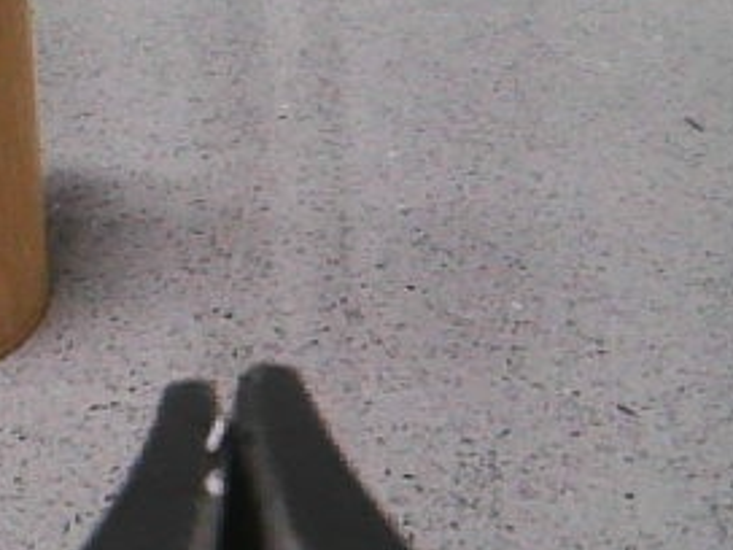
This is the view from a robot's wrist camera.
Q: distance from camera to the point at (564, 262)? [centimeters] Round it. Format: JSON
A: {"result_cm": 46}
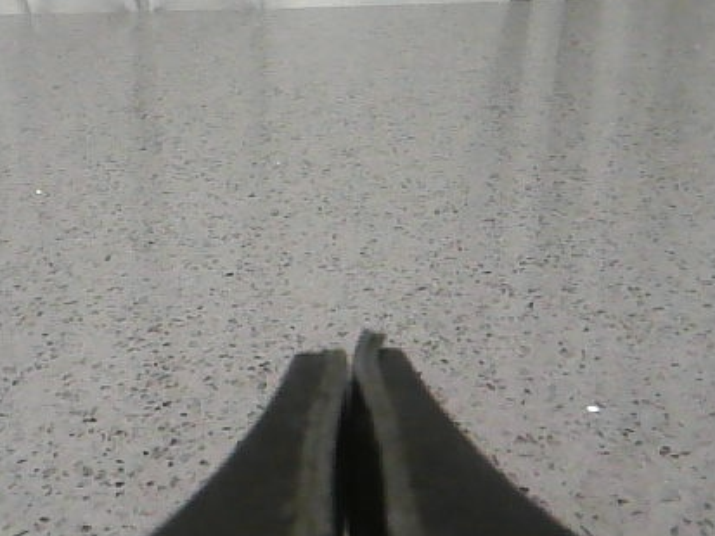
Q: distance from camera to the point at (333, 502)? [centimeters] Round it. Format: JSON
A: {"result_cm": 9}
